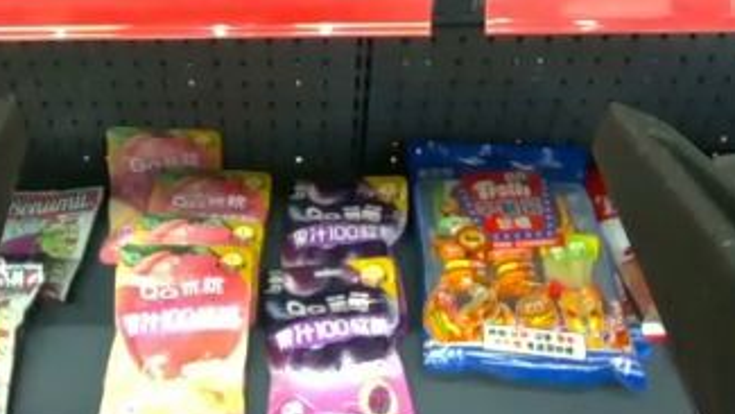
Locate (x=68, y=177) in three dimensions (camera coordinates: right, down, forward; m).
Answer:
(-0.307, -0.029, 0.725)

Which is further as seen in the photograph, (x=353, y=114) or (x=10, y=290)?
(x=353, y=114)

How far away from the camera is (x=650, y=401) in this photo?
1.949 ft

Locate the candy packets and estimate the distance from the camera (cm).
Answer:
(329, 317), 60.3 cm

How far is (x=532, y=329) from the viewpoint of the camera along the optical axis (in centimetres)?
58.9

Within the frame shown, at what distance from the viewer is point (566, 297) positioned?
611mm

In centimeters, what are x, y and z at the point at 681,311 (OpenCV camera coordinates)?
(4.4, 1.5, 11.3)

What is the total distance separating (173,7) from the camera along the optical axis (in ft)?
0.823

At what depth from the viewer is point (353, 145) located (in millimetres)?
729

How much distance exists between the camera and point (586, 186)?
717 millimetres

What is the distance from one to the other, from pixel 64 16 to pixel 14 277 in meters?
0.404

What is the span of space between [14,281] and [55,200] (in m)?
0.126

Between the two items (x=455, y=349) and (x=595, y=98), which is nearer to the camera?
(x=455, y=349)

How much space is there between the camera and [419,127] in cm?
71.8

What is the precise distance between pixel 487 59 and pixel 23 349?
1.530 ft

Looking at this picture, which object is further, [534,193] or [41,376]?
[534,193]

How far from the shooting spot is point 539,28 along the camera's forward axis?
0.862 ft

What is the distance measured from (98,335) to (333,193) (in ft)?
0.809
